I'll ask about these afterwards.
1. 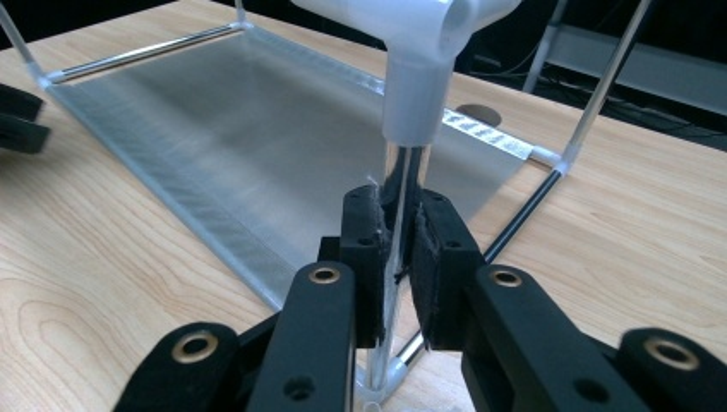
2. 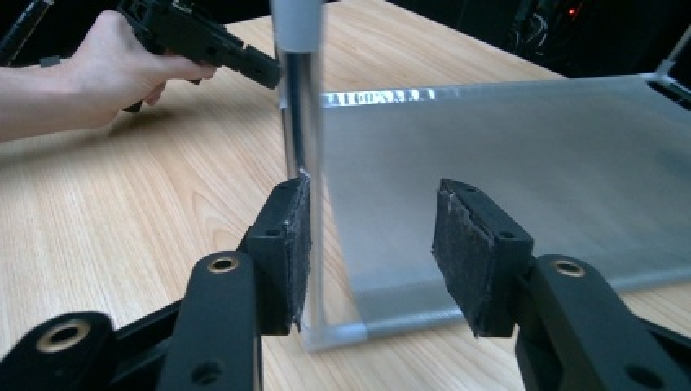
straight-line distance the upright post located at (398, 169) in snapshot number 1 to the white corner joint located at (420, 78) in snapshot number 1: 1 inch
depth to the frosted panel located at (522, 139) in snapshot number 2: 14 inches
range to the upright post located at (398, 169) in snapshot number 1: 4 inches
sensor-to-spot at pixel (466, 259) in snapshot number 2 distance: 3 inches
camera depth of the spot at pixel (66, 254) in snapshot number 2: 9 inches
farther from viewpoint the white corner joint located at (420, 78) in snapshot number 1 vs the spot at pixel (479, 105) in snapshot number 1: the spot at pixel (479, 105) in snapshot number 1
